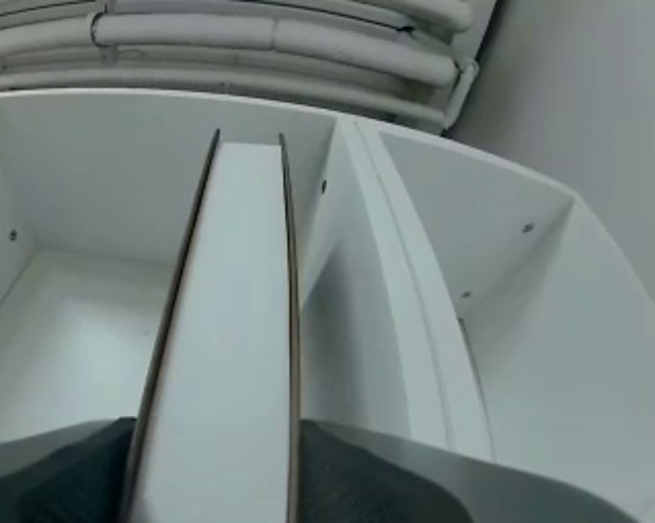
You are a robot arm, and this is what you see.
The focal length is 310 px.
Operator: I need the actual distance from the point at (7, 320) to the book at (222, 378), not the on-screen one.
Robot: 39.8 cm
Operator: How much distance separates the camera from the point at (288, 515)?
Robot: 7.0 cm
Operator: Between the book at (222, 378) and the point at (391, 284), which is nearer the lens?
Robot: the book at (222, 378)
Operator: Which would the camera see as farther away: the point at (421, 460) or the point at (148, 78)?
Robot: the point at (148, 78)
